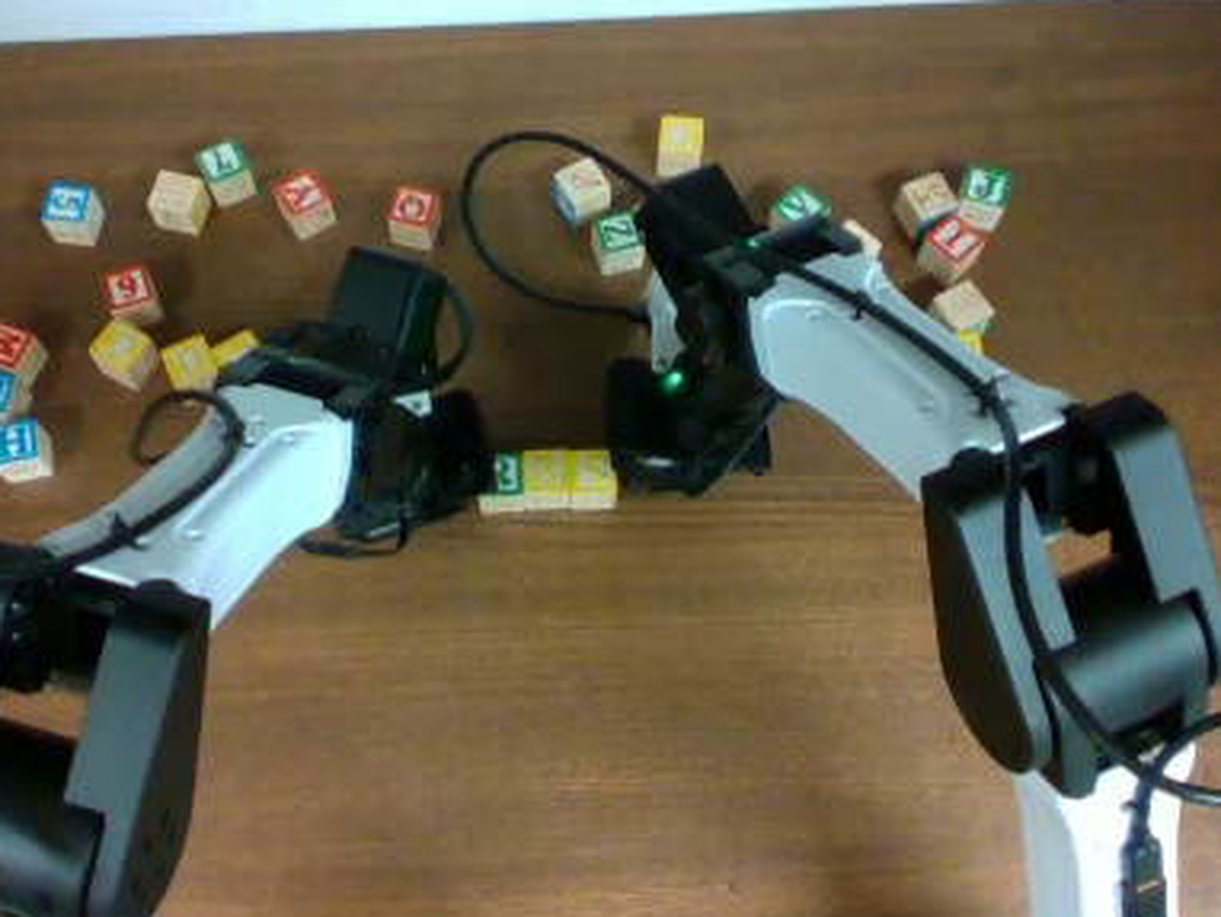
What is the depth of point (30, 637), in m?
0.522
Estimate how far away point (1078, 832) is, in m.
0.579
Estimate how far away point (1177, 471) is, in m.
0.536
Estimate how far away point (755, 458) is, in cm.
87.7
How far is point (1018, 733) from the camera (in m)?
0.545
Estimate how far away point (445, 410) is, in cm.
85.5
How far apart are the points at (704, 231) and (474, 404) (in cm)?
17.1
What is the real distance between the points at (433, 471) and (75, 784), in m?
0.372
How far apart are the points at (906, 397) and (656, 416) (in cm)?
27.9
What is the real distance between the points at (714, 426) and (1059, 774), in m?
0.324
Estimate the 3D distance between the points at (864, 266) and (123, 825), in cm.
40.7
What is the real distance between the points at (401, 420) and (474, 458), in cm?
13.5
